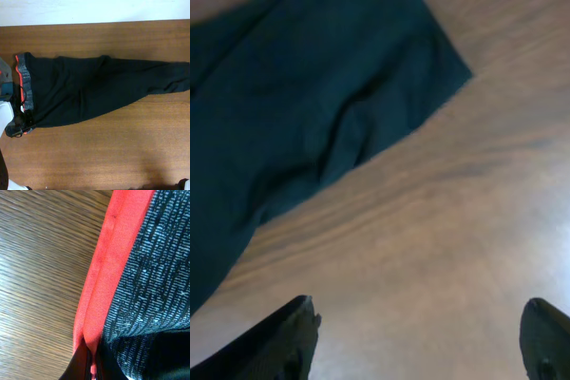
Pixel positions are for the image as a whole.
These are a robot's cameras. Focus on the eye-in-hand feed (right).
Give the vertical distance between the gripper's pointing direction and the cuff @ column 401, row 63 in the hand-mounted camera view. [millimetres] Answer in a sentence.
The gripper's vertical error to the cuff @ column 401, row 63, expressed in its own frame, is 49mm up.

left or right of the jaws: the cuff @ column 401, row 63
Answer in a sentence.
Relative to the end effector, the cuff @ column 401, row 63 falls on the left.

What forward advance puts the fingertips level with the cuff @ column 401, row 63 (millimetres)? Answer in a sentence.
The cuff @ column 401, row 63 lies ahead of the gripper tips, along the gripper axis, by 207mm.

